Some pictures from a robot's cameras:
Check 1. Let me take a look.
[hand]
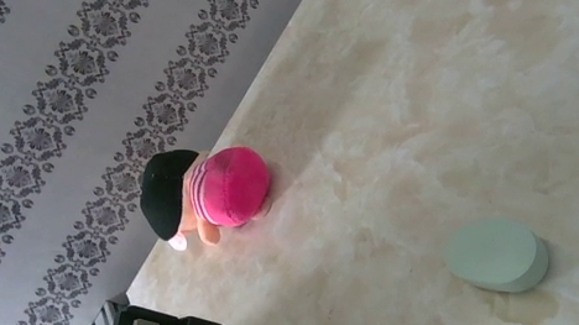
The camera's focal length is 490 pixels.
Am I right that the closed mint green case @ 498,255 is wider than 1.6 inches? yes
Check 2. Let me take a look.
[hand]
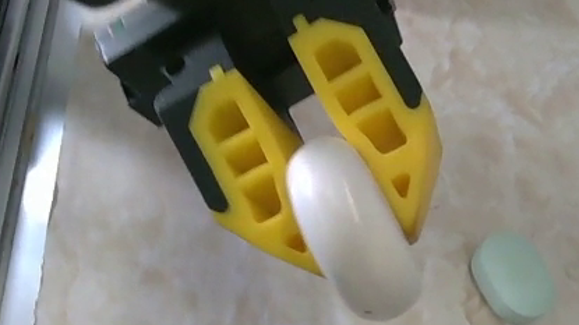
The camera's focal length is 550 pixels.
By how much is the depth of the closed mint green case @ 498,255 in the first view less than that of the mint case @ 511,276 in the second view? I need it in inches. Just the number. 2.5
